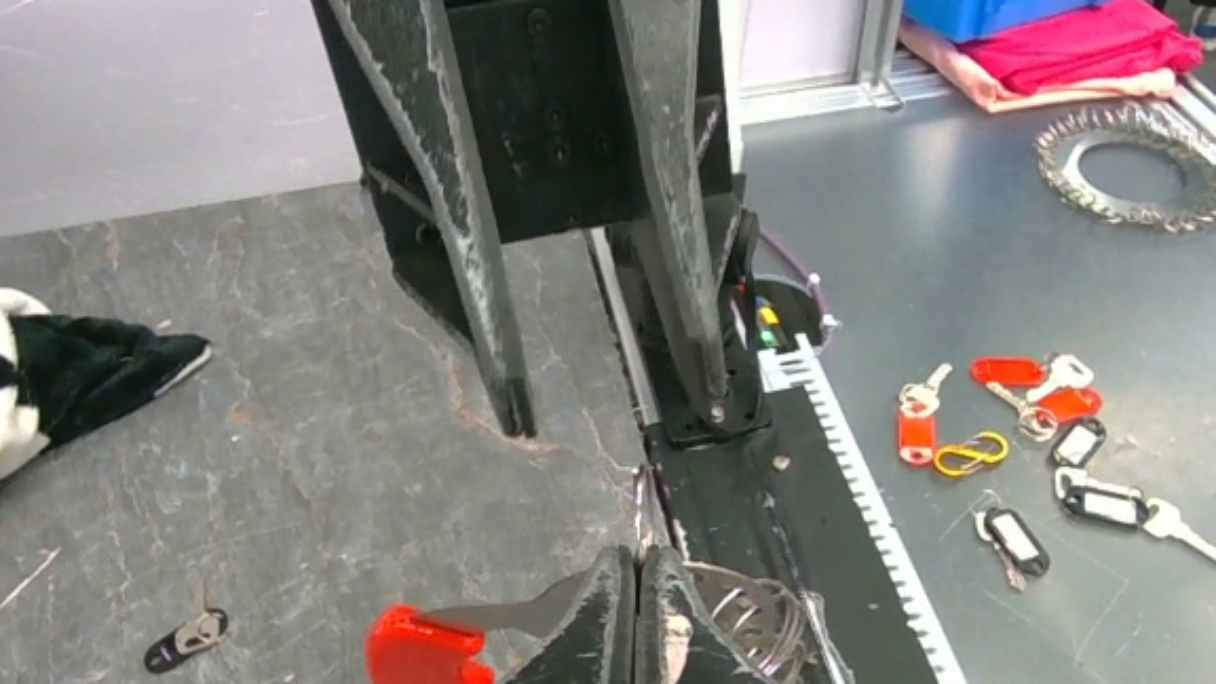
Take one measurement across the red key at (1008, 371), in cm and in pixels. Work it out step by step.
Physical size ≈ 5.0 cm
Edge pixels: (972, 371), (1046, 371)
Apparent size = 1046 - 972 = 74 px
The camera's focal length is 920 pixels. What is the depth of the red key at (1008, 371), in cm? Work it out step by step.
Depth = focal length · physical size / apparent size = 920 · 5.0 / 74 = 62.2 cm
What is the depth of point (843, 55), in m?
0.84
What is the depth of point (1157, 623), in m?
0.50
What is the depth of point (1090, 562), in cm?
52.6
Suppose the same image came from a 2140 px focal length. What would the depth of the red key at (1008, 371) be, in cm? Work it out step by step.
Depth = focal length · physical size / apparent size = 2140 · 5.0 / 74 = 144.6 cm
